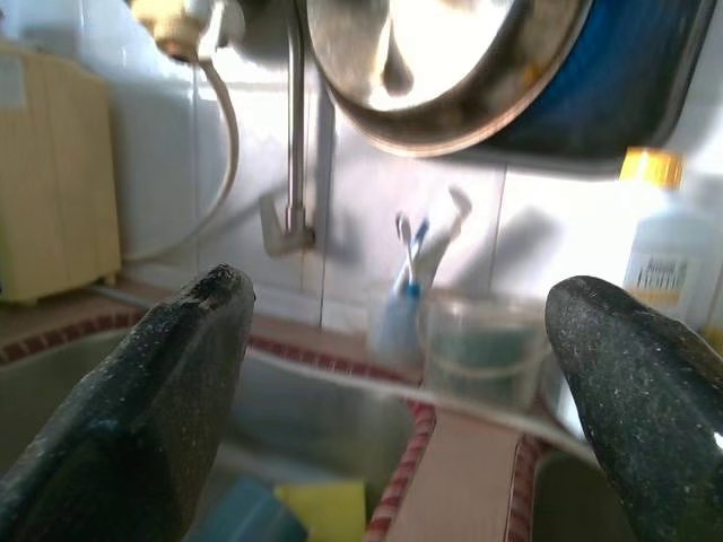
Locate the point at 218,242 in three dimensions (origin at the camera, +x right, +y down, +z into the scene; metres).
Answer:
(-0.185, -0.028, 0.583)

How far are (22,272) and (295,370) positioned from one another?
1.048 feet

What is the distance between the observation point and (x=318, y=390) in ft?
1.50

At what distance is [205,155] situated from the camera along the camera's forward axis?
564mm

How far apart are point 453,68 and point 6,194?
0.46 metres

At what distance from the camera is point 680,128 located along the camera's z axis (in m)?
0.38

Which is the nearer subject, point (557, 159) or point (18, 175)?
point (557, 159)

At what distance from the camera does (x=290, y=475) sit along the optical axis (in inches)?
18.93

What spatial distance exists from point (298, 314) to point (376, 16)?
1.097 feet

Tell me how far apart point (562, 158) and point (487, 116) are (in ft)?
0.24

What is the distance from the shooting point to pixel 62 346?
1.580 feet

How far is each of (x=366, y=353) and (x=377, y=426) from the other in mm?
79

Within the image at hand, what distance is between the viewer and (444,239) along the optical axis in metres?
0.40

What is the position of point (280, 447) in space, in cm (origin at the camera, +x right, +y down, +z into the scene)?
(-9.0, 20.0, 49.3)

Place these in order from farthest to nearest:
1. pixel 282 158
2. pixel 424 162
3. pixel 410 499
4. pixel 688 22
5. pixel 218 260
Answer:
pixel 218 260 → pixel 282 158 → pixel 424 162 → pixel 688 22 → pixel 410 499

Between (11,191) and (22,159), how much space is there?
0.04 meters

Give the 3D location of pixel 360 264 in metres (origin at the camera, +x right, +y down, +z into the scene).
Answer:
(-0.002, 0.001, 0.515)

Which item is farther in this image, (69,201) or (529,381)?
(69,201)

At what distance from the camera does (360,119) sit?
0.44 metres

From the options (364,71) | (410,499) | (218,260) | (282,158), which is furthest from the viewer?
(218,260)

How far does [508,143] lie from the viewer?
0.40m

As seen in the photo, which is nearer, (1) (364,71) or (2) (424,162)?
(1) (364,71)

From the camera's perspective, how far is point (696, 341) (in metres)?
0.07
